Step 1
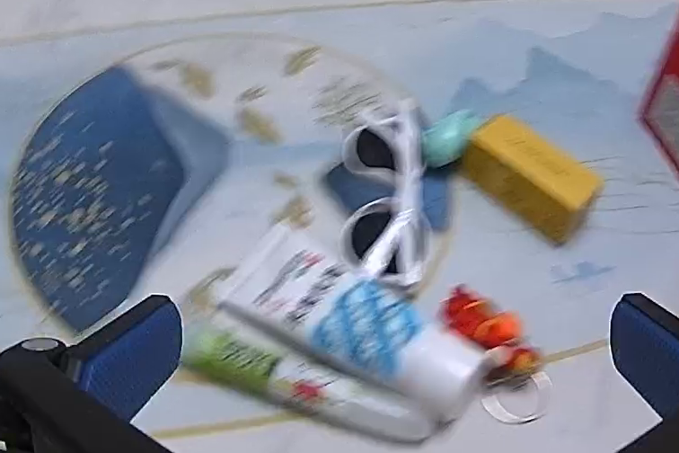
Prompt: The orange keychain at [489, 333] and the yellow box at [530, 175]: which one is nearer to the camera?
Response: The orange keychain, it seems.

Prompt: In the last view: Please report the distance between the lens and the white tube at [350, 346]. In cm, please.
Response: That's 26.7 centimetres.

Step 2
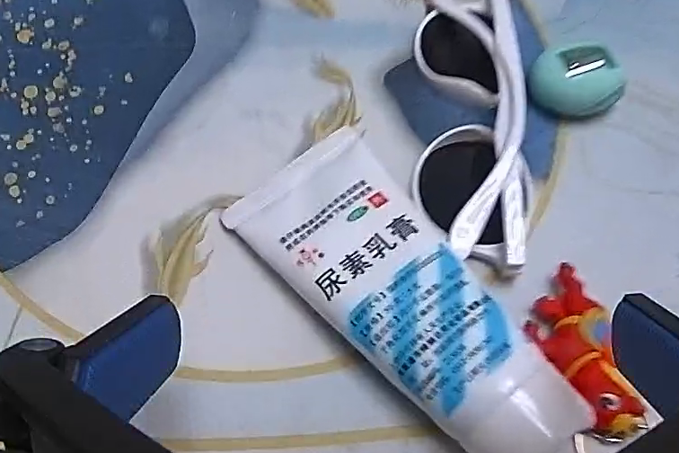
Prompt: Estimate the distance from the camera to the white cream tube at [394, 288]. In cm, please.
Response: Depth: 18.5 centimetres.

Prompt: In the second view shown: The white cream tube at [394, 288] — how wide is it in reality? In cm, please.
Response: The white cream tube at [394, 288]: about 4.0 centimetres.

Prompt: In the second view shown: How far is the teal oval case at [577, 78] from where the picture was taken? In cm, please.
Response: Its depth is about 24.8 centimetres.

